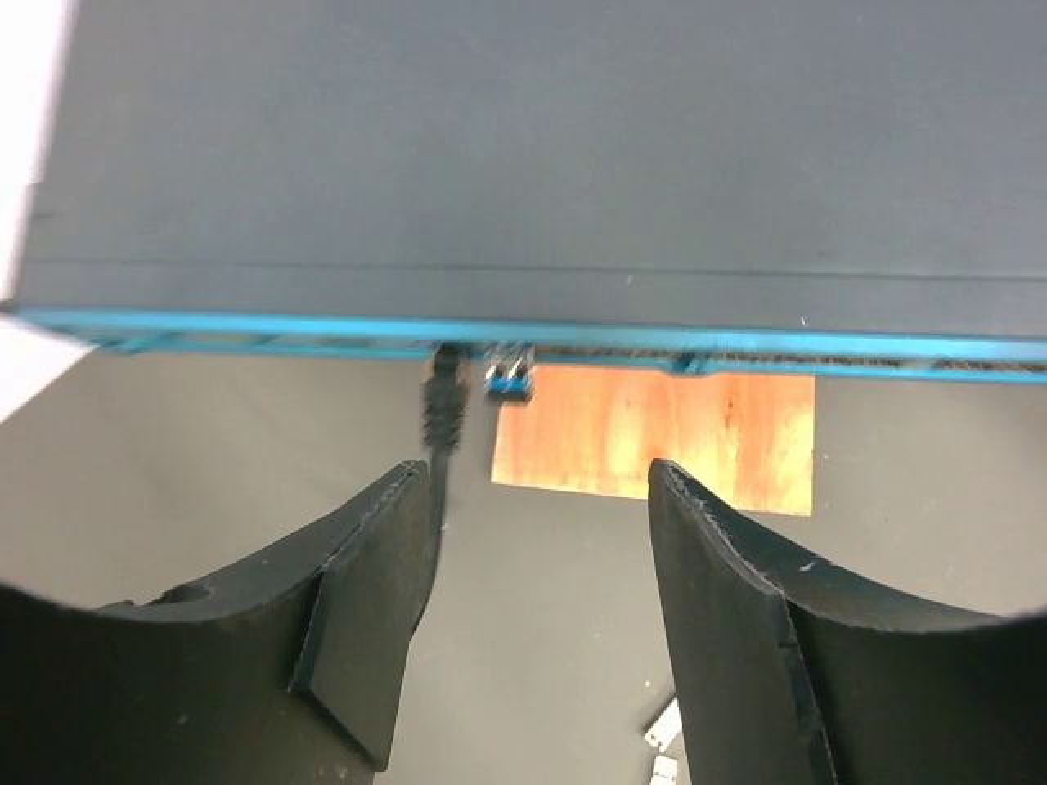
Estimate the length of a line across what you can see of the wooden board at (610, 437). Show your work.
Actual size ~ 22.2 cm
Edges: (497, 432), (811, 446)
Size in pixels = sqrt((811 - 497)**2 + (446 - 432)**2) = 314 px
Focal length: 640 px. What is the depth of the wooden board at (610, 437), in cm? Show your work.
Depth = focal length * actual size / size in pixels = 640 * 22.2 / 314 = 45.2 cm
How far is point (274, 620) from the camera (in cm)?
6.5
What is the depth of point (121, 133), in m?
0.200
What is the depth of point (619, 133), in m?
0.182
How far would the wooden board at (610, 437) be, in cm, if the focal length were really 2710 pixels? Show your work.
Depth = focal length * actual size / size in pixels = 2710 * 22.2 / 314 = 191.6 cm
